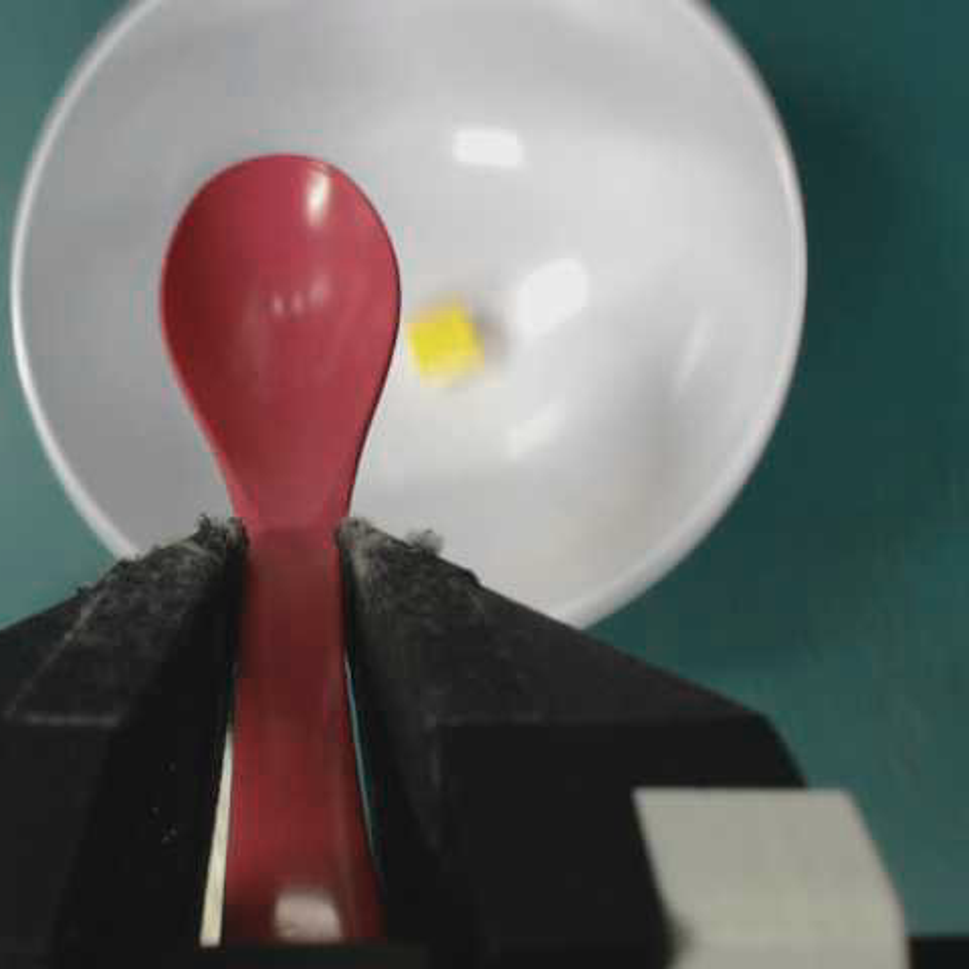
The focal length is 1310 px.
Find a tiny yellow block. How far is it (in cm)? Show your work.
Pixel: (445, 344)
Opposite edges: (435, 307), (453, 380)
Size in pixels = √((453 − 435)² + (380 − 307)²) = 75 px
True size ≈ 1.7 cm
Depth = focal length × true size / size in pixels = 1310 × 1.7 / 75 = 29.7 cm
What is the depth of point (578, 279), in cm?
29.1
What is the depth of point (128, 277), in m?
0.287
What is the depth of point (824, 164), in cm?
29.8
